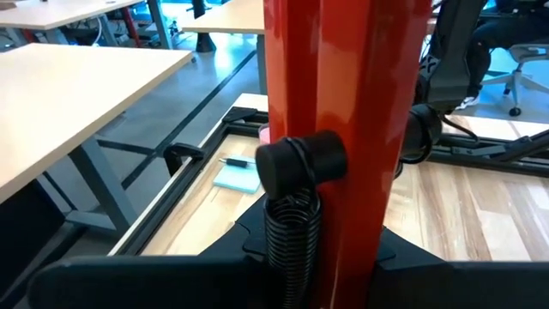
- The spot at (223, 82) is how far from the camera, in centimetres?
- 263.3 centimetres.
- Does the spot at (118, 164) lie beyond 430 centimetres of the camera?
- No
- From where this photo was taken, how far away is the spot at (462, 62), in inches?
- Estimated at 16.0 inches.
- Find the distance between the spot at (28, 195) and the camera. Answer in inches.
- I'd say 46.8 inches.
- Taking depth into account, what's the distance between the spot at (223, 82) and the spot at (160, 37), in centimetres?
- Looks like 86.1 centimetres.
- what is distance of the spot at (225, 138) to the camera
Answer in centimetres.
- 57.0 centimetres or so.
